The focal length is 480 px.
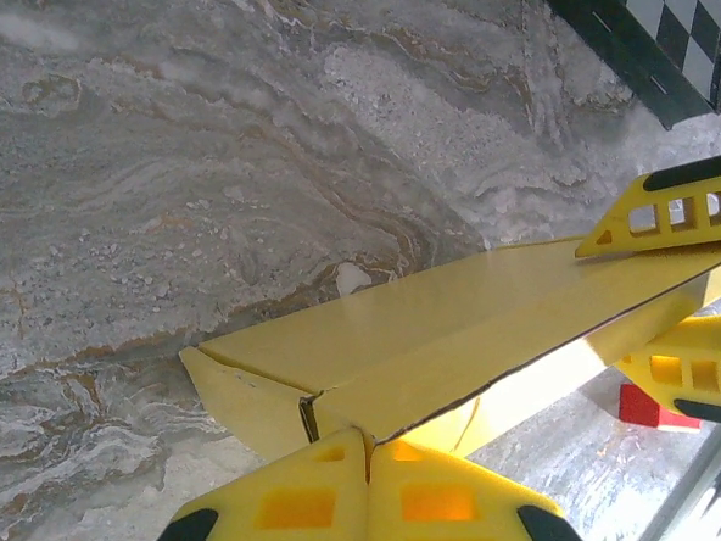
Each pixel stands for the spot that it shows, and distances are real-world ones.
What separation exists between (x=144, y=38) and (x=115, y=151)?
0.184ft

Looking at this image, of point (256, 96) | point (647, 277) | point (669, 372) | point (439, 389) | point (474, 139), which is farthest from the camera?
point (474, 139)

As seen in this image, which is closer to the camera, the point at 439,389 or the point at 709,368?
the point at 439,389

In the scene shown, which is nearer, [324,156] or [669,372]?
[669,372]

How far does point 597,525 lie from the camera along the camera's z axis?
34.9cm

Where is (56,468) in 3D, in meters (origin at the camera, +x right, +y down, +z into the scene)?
(-0.122, 0.080, 0.188)

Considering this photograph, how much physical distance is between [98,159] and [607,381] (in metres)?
0.370

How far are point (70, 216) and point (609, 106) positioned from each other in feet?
1.319

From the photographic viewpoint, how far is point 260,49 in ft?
0.812

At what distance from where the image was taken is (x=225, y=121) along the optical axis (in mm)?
236

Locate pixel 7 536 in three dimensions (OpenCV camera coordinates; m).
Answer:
(-0.135, 0.102, 0.178)

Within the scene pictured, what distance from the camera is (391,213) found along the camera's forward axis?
0.280m

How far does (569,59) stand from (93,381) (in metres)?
0.393

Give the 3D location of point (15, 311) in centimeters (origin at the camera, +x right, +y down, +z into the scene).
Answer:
(-13.7, 1.6, 18.6)

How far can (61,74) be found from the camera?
7.92 inches

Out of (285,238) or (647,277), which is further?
(285,238)

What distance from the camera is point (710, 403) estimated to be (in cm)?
15.8

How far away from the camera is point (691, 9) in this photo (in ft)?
1.302

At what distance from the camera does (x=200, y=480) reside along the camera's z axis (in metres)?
0.215

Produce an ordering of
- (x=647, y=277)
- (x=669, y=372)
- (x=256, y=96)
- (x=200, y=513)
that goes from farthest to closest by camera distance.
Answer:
(x=256, y=96) > (x=669, y=372) > (x=647, y=277) > (x=200, y=513)

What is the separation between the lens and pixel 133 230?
21.0cm

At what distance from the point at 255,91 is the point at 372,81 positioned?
0.074 meters

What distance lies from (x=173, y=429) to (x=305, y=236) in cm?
11.2
